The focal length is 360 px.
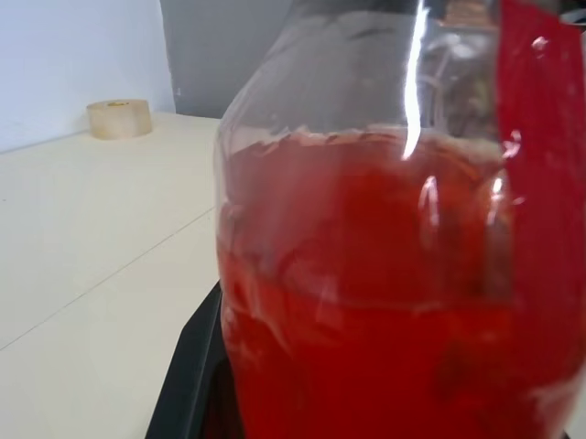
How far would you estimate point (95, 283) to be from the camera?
0.887 ft

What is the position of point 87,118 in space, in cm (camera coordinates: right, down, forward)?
(-37.1, -18.6, 64.6)

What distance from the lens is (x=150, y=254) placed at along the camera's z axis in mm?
304

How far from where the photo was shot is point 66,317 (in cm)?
23.9

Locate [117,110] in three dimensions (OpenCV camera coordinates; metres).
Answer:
(-0.295, -0.188, 0.604)

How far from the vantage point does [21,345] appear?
21.9 centimetres

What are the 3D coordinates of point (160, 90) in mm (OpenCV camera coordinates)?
(-285, -285, 776)

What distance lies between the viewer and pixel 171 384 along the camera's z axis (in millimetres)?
67

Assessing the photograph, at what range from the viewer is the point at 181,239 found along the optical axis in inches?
12.78

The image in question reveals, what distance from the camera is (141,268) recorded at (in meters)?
0.29

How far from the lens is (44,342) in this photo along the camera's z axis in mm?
220

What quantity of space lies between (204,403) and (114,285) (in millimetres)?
239

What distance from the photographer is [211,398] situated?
0.202ft
